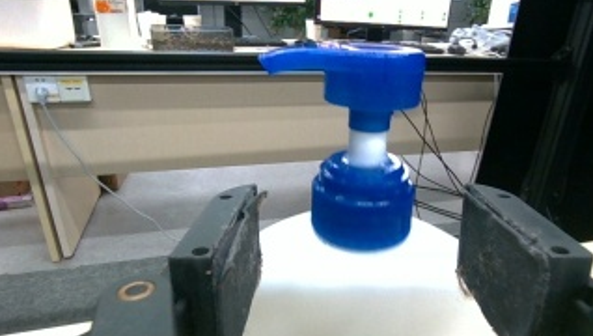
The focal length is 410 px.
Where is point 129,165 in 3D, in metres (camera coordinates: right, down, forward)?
(-0.596, -0.008, 1.499)

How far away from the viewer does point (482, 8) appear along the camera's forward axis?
4492 millimetres

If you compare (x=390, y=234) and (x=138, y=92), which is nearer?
(x=390, y=234)

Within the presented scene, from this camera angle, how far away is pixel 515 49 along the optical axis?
1.166m

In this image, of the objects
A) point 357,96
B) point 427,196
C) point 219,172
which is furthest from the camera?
point 219,172

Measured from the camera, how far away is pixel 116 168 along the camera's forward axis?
1.497 meters

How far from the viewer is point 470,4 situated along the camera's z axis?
15.119ft

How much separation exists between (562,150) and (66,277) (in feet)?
5.740

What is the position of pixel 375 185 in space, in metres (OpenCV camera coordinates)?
(0.027, 0.006, 0.132)

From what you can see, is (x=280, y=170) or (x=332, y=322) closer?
(x=332, y=322)

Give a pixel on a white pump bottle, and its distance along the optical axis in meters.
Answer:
(362,333), 0.138 meters

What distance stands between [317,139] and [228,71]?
71.3cm

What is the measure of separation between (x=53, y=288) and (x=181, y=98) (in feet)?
2.593

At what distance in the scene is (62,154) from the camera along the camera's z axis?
1436mm

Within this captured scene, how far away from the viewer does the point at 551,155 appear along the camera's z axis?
124.1 centimetres

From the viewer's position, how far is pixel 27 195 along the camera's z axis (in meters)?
1.972

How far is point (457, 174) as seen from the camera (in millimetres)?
1803

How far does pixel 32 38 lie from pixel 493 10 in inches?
87.27
